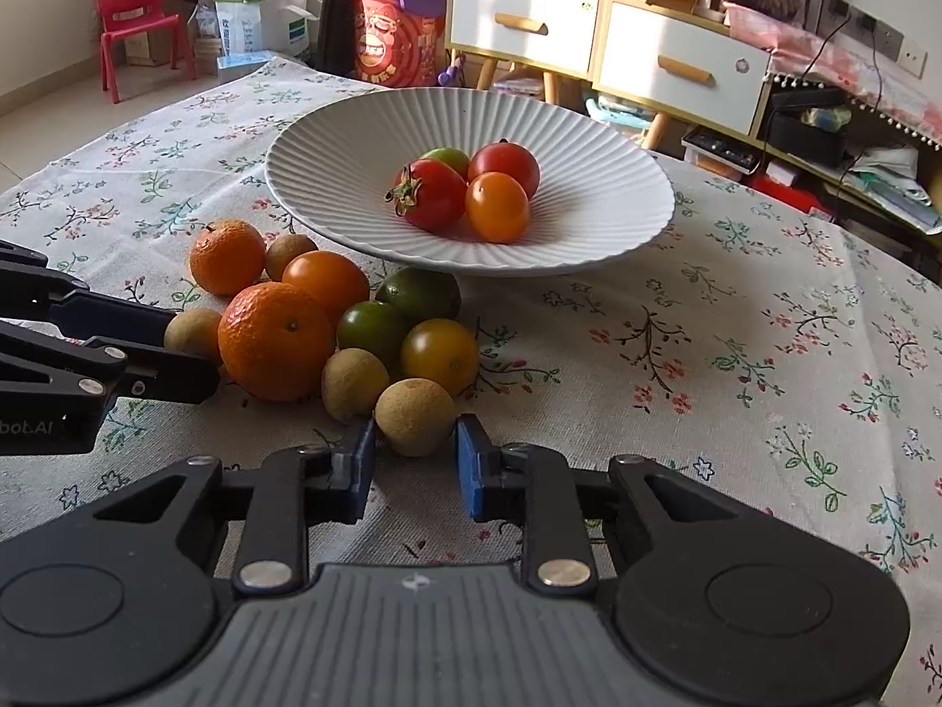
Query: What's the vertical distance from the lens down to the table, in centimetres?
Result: around 14.5 cm
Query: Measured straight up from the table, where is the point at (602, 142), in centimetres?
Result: around 3.3 cm
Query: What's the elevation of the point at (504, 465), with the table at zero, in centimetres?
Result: around 5.1 cm
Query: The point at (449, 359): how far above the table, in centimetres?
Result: around 1.9 cm
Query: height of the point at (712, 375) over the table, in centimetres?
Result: around 0.0 cm
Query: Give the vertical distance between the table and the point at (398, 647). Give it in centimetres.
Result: around 9.2 cm
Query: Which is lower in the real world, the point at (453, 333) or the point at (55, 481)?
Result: the point at (55, 481)
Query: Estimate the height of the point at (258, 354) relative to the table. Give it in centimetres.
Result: around 2.5 cm
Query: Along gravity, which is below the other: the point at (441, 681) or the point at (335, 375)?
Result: the point at (335, 375)
